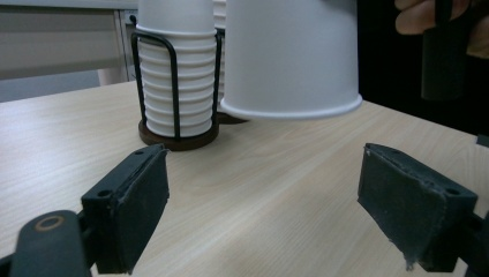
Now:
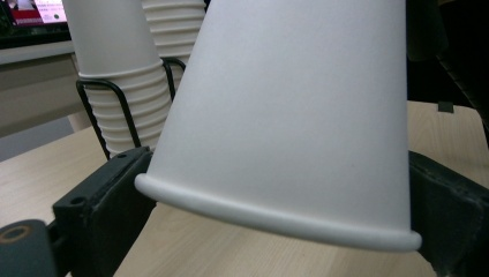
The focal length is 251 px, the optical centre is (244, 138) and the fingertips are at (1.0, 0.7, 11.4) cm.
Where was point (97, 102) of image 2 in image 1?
[147, 56]
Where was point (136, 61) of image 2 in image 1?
[193, 25]
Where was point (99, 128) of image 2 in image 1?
[142, 83]
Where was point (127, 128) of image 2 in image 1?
[170, 88]
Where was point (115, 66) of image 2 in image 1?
[173, 25]
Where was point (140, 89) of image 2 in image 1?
[191, 53]
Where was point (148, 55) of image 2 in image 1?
[205, 22]
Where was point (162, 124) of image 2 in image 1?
[203, 91]
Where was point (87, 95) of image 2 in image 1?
[138, 47]
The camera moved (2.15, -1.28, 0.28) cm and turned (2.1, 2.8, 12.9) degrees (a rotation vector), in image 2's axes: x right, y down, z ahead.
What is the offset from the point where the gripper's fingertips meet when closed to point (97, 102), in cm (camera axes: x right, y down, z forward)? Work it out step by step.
In image 1: (147, 56)
Lens distortion: small
Corrected for the turn = (147, 56) rotated by (-2.1, -2.8, -12.9) degrees = (119, 90)
Shift in x = 119 - 97 = 22 px
Pixels from centre = 119 - 244 = -125 px
Depth = (focal length · move right - pixels from centre · move ahead) / shift = (251 · 2.15 - (-125) · 0.28) / 22 = (539.65 - (-35)) / 22 = 574.65 / 22 = 26.1 cm
Right of the camera ≈ -15.4 cm
Down from the camera ≈ -3.9 cm
From the fingertips = (right, down, depth) - fingertips = (-15.4, -3.9, 26.1) - (1.0, 0.7, 11.4) = (-16.4, -4.6, 14.7) cm
If I closed now, would that point be between the fingertips? no
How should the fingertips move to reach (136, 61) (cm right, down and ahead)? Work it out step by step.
In image 1: (193, 25)
Lens distortion: small
Corrected for the turn = (193, 25) rotated by (-2.1, -2.8, -12.9) degrees = (158, 50)
Shift in x = 158 - 136 = 22 px
Pixels from centre = 158 - 244 = -86 px
Depth = (focal length · move right - pixels from centre · move ahead) / shift = (251 · 2.15 - (-86) · 0.28) / 22 = (539.65 - (-24.08)) / 22 = 563.73 / 22 = 25.6 cm
Right of the camera = (x - centre x) · depth / focal length = (136 - 244) · 25.6 / 251 = -11.0 cm
Down from the camera = (y - centre y) · depth / focal length = (61 - 138) · 25.6 / 251 = -7.9 cm
From the fingertips = (right, down, depth) - fingertips = (-11.0, -7.9, 25.6) - (1.0, 0.7, 11.4) = (-12.0, -8.6, 14.2) cm
If I closed now, would that point be between the fingertips? no
